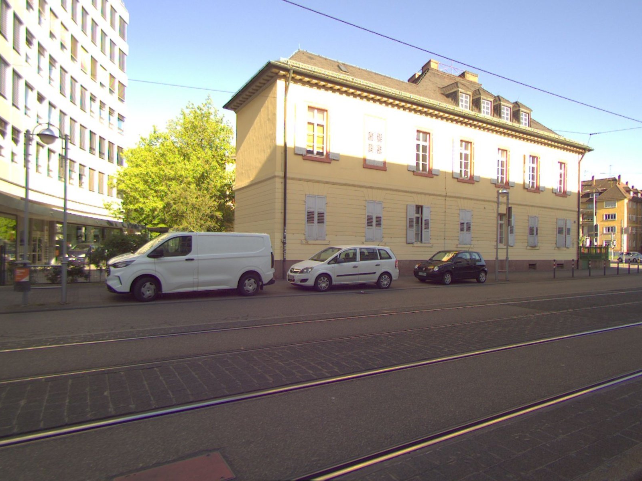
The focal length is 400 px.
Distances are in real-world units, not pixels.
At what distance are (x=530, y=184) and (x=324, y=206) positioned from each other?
58.0 feet

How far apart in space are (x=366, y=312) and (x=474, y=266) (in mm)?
11661

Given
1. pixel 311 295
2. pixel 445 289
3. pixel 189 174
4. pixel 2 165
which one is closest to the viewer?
pixel 311 295

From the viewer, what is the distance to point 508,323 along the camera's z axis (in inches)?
289

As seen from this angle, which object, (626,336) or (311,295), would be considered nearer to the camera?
(626,336)

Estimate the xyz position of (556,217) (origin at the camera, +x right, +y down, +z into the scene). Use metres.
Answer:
(17.15, -1.59, 29.46)

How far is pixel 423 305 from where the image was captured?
30.9ft

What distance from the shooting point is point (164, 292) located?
11.7 meters

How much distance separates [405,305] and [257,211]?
11167mm

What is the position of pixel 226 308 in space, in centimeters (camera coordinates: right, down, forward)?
(-223, 154, 924)

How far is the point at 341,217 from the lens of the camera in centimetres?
1936

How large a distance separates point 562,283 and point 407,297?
9186mm

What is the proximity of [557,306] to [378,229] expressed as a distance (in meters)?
11.4

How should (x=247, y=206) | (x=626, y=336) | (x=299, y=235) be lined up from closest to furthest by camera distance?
(x=626, y=336), (x=299, y=235), (x=247, y=206)

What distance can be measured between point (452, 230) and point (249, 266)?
15.0 metres

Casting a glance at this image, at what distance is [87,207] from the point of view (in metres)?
34.7

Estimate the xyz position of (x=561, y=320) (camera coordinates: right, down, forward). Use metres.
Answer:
(4.61, 1.48, 7.73)

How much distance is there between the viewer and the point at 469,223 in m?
24.5

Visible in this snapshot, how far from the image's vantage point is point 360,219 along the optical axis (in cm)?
2002

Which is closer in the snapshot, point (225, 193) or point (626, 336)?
point (626, 336)

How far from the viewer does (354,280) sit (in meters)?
16.5

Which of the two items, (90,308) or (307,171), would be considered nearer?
(90,308)

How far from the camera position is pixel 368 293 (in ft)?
41.4
